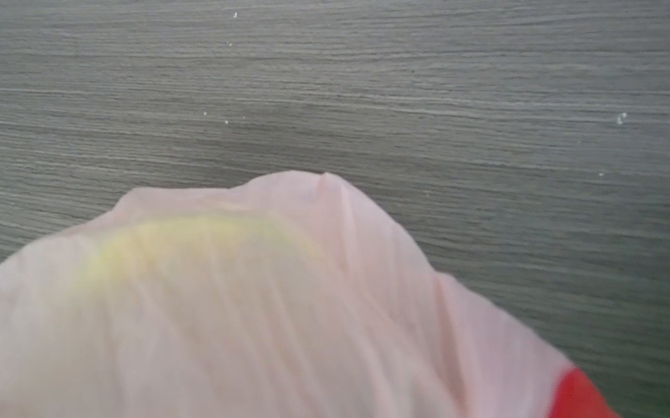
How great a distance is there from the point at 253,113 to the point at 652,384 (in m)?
0.190

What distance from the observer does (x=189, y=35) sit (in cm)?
19.7

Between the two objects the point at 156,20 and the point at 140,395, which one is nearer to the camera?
the point at 140,395

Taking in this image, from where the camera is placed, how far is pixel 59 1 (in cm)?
20.7

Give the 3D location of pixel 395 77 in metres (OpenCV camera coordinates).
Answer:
(0.031, -0.067, 0.189)

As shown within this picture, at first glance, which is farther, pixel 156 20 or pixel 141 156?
pixel 156 20

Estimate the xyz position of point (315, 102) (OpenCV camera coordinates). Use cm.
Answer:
(-1.2, -5.5, 18.5)

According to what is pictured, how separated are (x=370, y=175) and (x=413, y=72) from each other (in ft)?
0.198

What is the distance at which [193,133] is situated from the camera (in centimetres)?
18.0

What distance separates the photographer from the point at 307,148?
0.179m

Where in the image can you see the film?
(191, 247)

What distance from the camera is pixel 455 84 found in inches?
7.39

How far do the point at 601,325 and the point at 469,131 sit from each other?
8.6 cm

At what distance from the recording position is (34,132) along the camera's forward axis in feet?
0.589

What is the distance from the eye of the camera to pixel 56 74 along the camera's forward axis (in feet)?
0.625

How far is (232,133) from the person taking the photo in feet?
0.592

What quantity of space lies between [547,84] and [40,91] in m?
0.300

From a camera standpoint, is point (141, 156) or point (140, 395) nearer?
point (140, 395)
